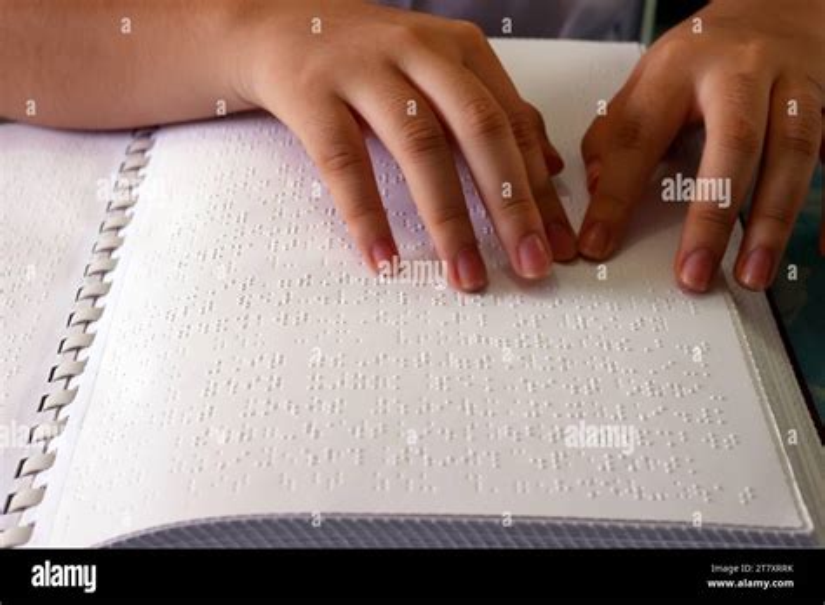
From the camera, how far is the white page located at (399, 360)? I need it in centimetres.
58.1 cm.

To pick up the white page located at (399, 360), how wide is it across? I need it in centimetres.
25.0 cm.

